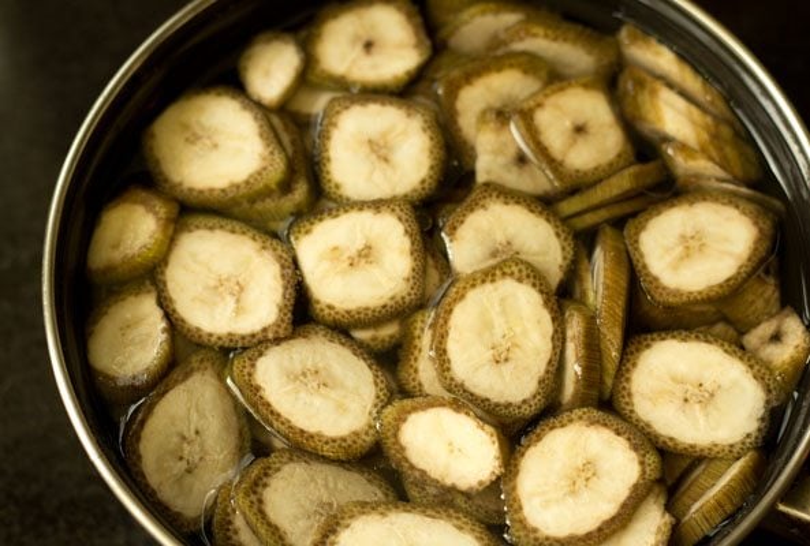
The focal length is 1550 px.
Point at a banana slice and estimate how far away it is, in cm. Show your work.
Location: (186, 440)
Opposite edges: (170, 520), (206, 350)
Size in pixels = √((206 − 170)² + (520 − 350)²) = 174 px
Real size ≈ 4.6 cm
Depth = focal length × real size / size in pixels = 1550 × 4.6 / 174 = 41.0 cm
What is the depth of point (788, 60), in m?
0.501
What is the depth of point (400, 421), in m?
0.403
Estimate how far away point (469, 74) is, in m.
0.441
